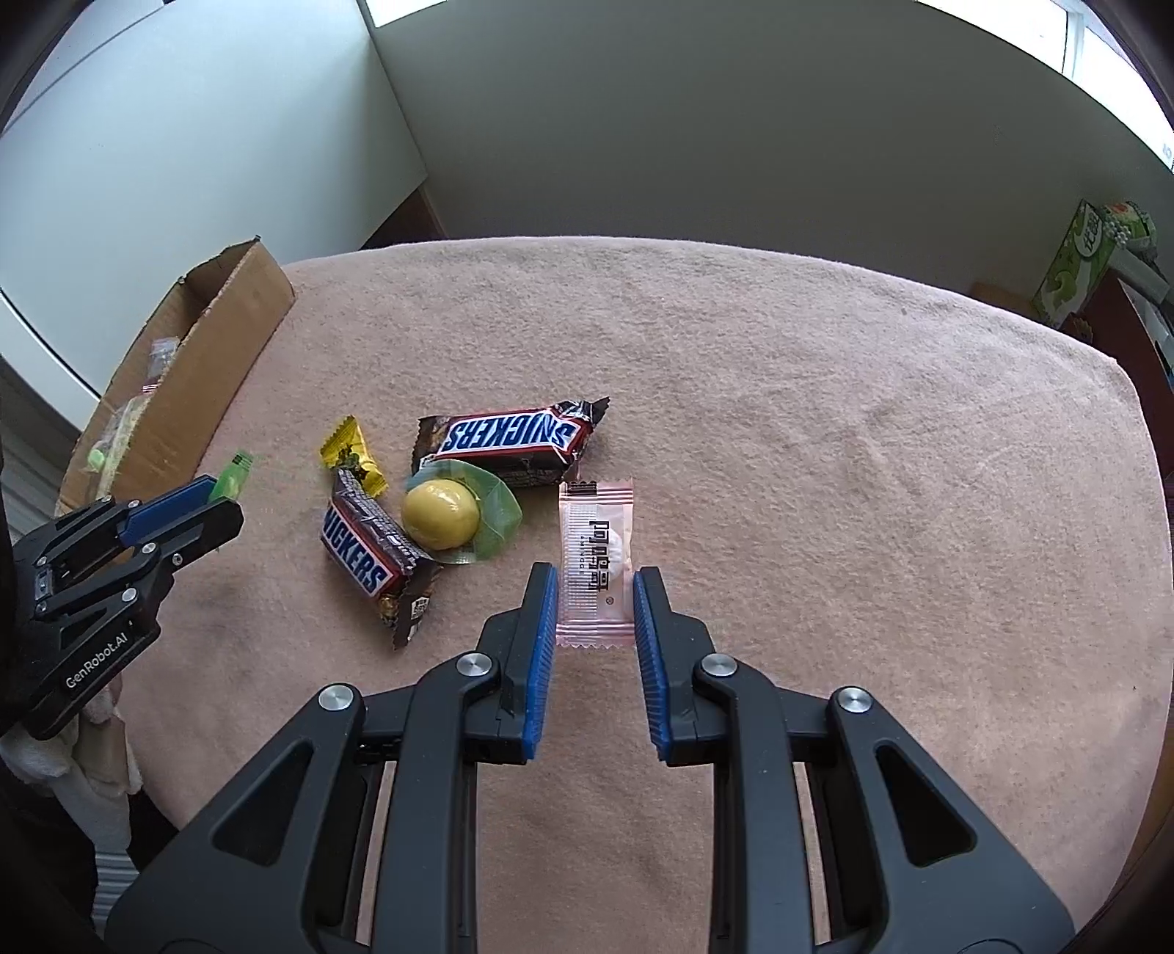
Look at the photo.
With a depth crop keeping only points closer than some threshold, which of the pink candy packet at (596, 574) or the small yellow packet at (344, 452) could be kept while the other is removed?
The pink candy packet.
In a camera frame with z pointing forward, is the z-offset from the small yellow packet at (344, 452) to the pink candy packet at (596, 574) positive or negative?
Negative.
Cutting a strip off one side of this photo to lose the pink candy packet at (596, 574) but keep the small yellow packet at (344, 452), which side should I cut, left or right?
Right.
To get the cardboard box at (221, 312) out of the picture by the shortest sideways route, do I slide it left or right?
Left.
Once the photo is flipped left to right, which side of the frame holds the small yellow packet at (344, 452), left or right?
Right.
